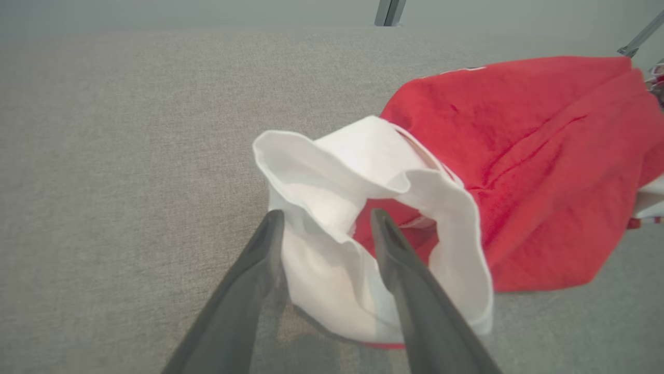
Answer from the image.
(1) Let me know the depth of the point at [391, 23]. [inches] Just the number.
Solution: 24.1
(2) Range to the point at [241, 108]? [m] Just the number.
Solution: 0.196
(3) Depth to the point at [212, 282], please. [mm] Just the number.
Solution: 130
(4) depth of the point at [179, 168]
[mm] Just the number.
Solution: 161
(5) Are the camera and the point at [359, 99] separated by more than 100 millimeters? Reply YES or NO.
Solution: YES
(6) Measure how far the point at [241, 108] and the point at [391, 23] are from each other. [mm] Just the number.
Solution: 591
